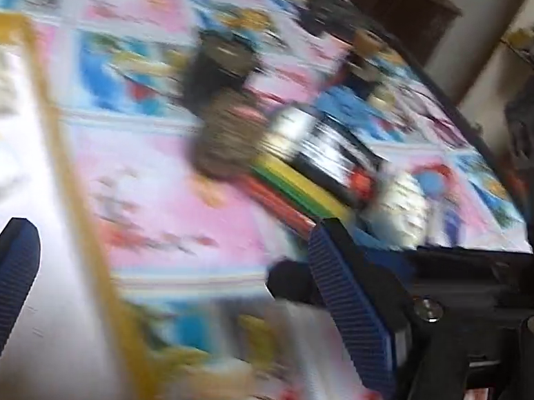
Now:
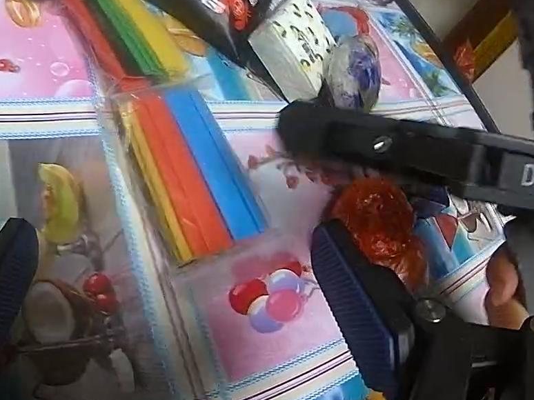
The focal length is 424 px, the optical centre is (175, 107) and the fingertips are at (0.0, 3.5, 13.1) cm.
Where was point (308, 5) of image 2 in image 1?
[409, 180]
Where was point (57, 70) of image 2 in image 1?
[246, 245]
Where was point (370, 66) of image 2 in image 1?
[455, 219]
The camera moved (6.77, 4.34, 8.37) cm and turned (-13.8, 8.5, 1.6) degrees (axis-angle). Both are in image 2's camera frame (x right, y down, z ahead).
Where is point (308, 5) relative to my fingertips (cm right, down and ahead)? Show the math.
Match in image 1: (409, 180)
Lens distortion: too large to triangulate
Depth by eye ≈ 29.0 cm
Right of the camera ≈ 9.6 cm
Down from the camera ≈ -7.4 cm
From the fingertips = (right, down, depth) - fingertips = (9.6, -7.4, 29.0) - (0.0, 3.5, 13.1) = (9.6, -10.9, 15.9) cm
If I closed now, would that point be between the fingertips? no
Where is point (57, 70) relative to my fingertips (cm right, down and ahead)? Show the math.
Match in image 1: (246, 245)
Lens distortion: small
Corrected for the turn = (246, 245) rotated by (13.8, -8.5, -1.6) degrees = (183, 136)
Shift in x = 183 - 57 = 126 px
Pixels from centre = 183 - 175 = 8 px
Depth = (focal length * move right - pixels from centre * move ahead) / shift = (424 * 6.77 - 8 * 8.37) / 126 = (2870.48 - 66.96) / 126 = 2803.52 / 126 = 22.3 cm
Right of the camera ≈ -6.4 cm
Down from the camera ≈ -2.0 cm
From the fingertips = (right, down, depth) - fingertips = (-6.4, -2.0, 22.3) - (0.0, 3.5, 13.1) = (-6.4, -5.5, 9.2) cm
If I closed now, would that point be between the fingertips? no
